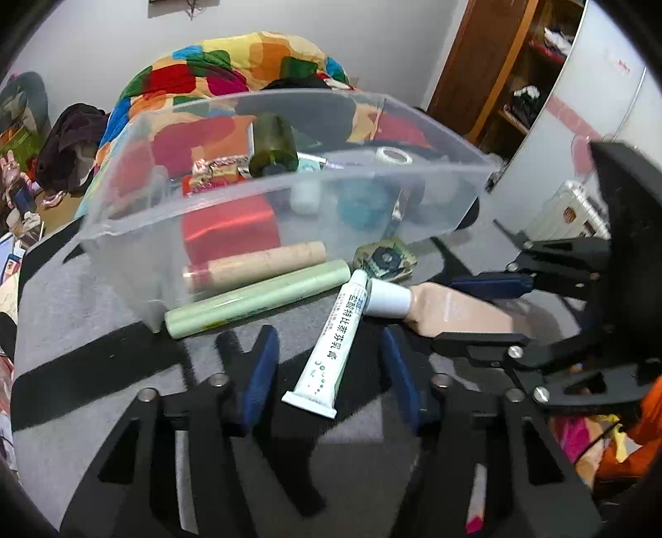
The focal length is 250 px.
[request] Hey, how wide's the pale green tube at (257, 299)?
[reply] about 16 mm
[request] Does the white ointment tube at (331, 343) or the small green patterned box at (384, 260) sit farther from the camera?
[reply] the small green patterned box
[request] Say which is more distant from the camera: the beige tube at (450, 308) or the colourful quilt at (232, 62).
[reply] the colourful quilt
